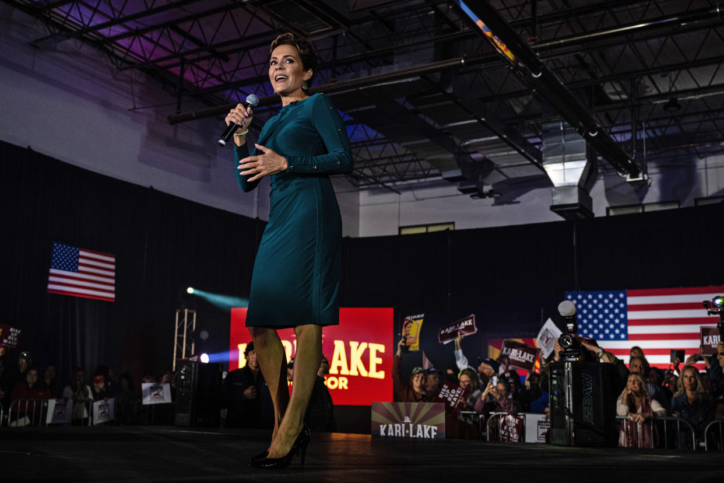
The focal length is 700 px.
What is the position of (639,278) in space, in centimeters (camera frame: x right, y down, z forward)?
(475, 63, 1196)

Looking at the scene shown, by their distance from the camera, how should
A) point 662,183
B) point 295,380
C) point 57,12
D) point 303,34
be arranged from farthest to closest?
point 662,183 > point 57,12 > point 303,34 > point 295,380

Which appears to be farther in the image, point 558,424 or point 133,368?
point 133,368

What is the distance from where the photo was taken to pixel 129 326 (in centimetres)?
1091

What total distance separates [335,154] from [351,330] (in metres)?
10.7

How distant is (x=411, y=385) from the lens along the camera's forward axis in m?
8.28

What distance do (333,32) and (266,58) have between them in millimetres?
4392

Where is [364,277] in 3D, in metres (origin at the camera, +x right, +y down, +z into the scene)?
(0.04, 0.74, 14.20)

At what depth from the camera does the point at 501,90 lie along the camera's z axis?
41.4 ft

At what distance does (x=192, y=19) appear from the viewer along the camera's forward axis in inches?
404

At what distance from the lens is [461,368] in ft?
37.5

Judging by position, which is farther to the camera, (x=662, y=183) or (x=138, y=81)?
(x=662, y=183)

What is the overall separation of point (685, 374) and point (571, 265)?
613 centimetres

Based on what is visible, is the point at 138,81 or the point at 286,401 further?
the point at 138,81

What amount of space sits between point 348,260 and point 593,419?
10.6 m

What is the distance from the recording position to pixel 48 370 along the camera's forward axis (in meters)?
9.16

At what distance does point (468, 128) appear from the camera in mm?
11836

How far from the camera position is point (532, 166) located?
15.6m

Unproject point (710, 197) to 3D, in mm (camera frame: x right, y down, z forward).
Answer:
(7084, -895, 14211)

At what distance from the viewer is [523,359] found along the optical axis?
32.9 ft

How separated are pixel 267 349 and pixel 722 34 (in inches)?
433

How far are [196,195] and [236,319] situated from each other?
7.98 feet

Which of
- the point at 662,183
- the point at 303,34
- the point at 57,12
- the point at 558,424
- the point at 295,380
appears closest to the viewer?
the point at 295,380
